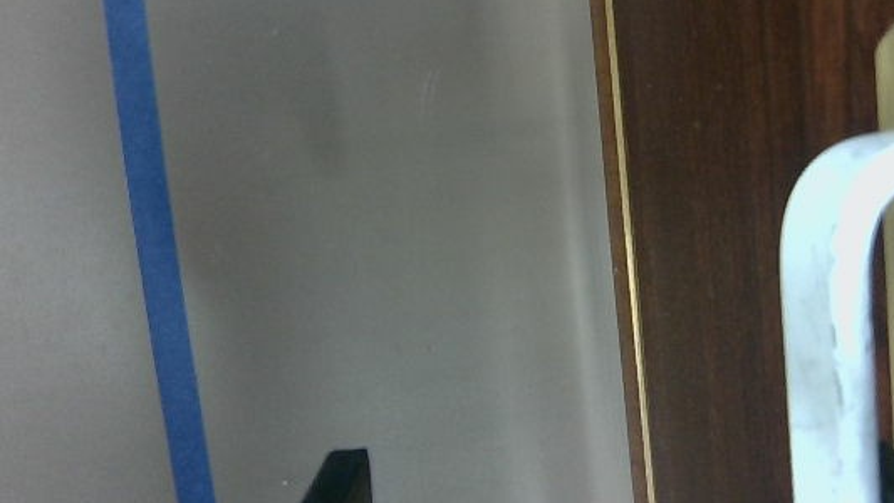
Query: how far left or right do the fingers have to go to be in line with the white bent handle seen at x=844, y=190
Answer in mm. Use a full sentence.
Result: The lateral offset of the white bent handle seen at x=844, y=190 from the gripper fingertips is 38 mm to the right.
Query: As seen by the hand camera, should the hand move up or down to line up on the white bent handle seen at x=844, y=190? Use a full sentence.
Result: In the camera picture, the vertical way to aim at the white bent handle seen at x=844, y=190 is up.
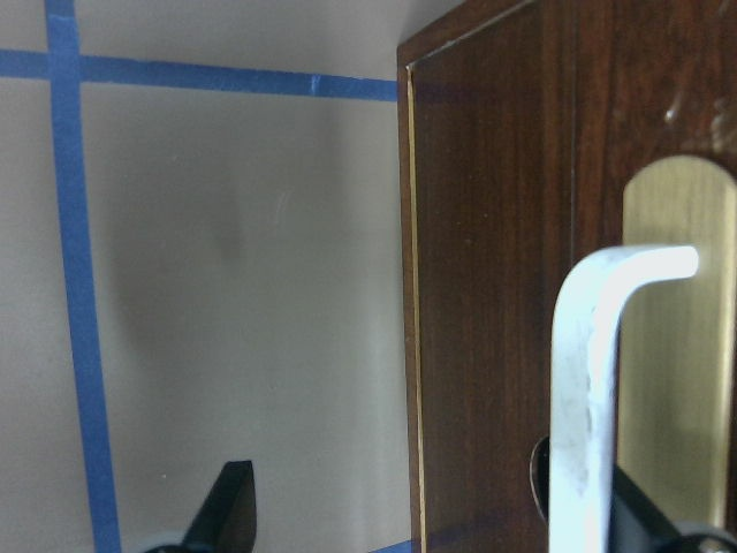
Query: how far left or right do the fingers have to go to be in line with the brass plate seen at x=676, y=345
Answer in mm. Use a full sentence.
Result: The lateral offset of the brass plate seen at x=676, y=345 from the gripper fingertips is 61 mm to the right.
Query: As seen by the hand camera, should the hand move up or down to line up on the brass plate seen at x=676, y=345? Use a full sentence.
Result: In the camera picture, the vertical way to aim at the brass plate seen at x=676, y=345 is up.
